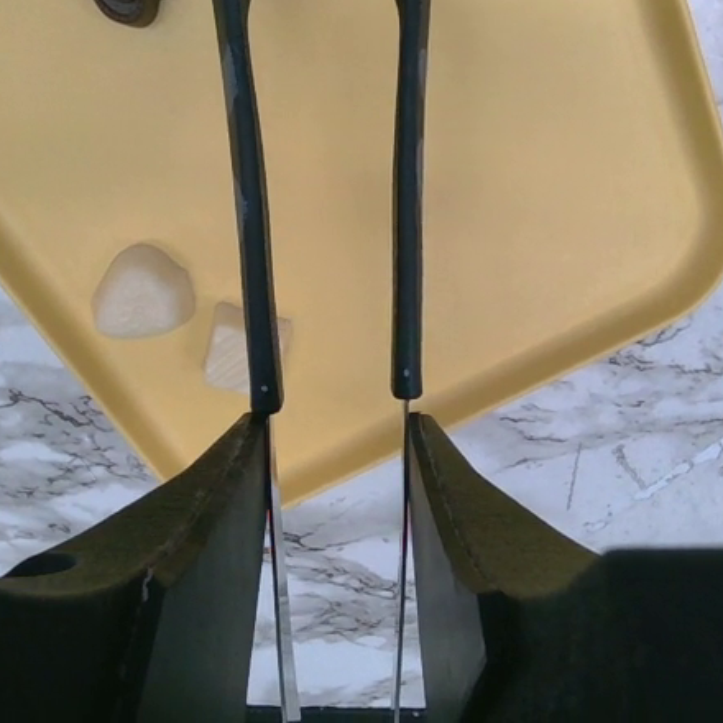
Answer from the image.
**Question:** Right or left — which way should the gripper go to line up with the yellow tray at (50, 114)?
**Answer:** left

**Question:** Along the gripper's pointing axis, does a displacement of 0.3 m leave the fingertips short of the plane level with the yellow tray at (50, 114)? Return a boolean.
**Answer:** false

